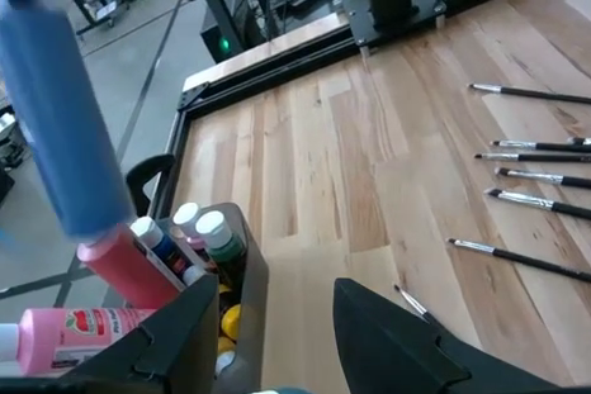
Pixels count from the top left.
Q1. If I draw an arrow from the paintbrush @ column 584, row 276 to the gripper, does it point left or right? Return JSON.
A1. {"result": "left"}

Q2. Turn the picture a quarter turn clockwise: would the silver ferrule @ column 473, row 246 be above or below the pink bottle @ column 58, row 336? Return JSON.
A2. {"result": "below"}

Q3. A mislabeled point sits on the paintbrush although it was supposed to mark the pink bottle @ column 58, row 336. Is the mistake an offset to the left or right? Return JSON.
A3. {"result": "right"}

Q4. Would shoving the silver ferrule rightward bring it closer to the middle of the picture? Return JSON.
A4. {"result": "no"}

